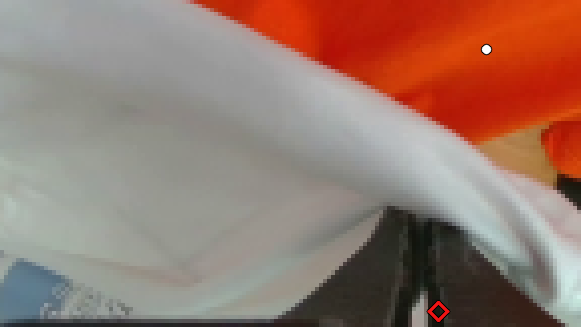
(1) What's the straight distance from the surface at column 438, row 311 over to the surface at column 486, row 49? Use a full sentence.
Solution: As the crow flies, the surface at column 438, row 311 to the surface at column 486, row 49 is 30.7cm.
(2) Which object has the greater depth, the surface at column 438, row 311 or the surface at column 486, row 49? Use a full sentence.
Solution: Between the surface at column 438, row 311 and the surface at column 486, row 49, the greater distance from the camera belongs to the surface at column 486, row 49.
